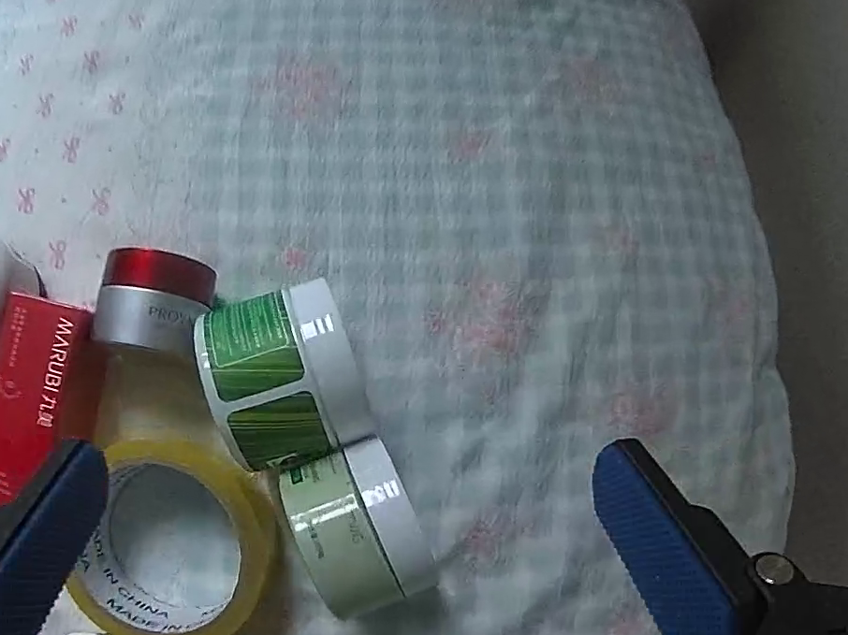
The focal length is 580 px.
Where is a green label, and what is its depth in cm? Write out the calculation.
Pixel: (250, 341)
Edge pixels: (210, 359), (292, 335)
Size in the image = sqrt((292 - 210)^2 + (359 - 335)^2) = 85 px
Actual size ≈ 3.2 cm
Depth = focal length * actual size / size in the image = 580 * 3.2 / 85 = 21.8 cm
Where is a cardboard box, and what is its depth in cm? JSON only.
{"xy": [47, 375], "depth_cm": 22.7}
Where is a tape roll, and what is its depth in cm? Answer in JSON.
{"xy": [161, 627], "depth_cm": 20.9}
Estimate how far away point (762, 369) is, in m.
0.270
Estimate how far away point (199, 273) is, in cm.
24.6
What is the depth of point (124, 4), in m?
0.320
